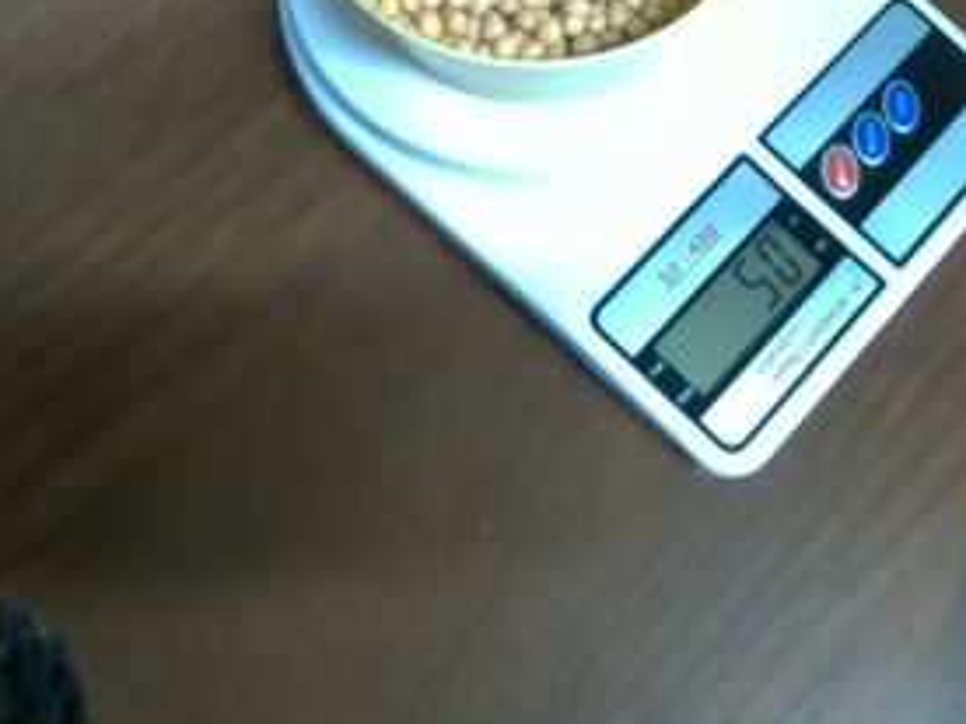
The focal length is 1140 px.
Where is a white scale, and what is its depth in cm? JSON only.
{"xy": [719, 208], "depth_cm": 32.0}
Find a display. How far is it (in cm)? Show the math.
Pixel: (764, 278)
Edges: (680, 370), (797, 245)
Apparent span = sqrt((797 - 680)^2 + (370 - 245)^2) = 171 px
Physical span: about 4.9 cm
Depth = focal length * physical span / apparent span = 1140 * 4.9 / 171 = 32.7 cm
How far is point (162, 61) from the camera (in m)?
0.351
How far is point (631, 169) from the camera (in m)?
0.320
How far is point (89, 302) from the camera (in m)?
0.325
